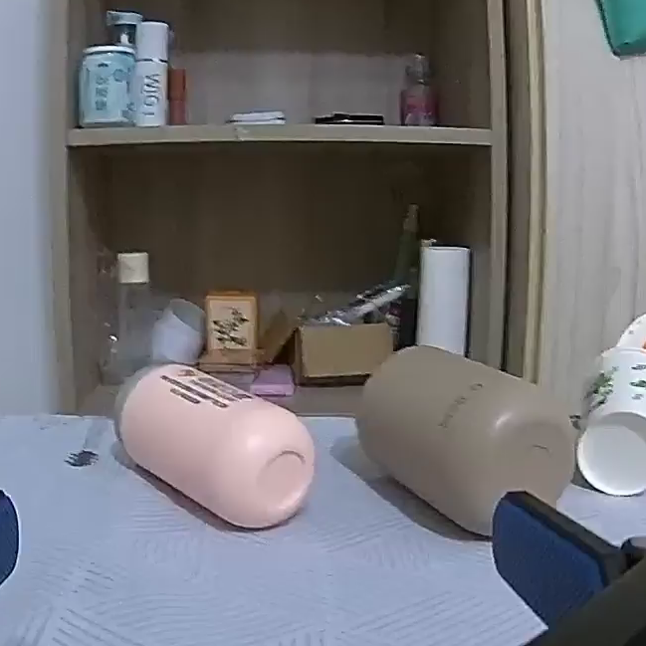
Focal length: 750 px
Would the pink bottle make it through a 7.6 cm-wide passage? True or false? True.
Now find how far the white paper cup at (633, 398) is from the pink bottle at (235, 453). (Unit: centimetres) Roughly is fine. 22
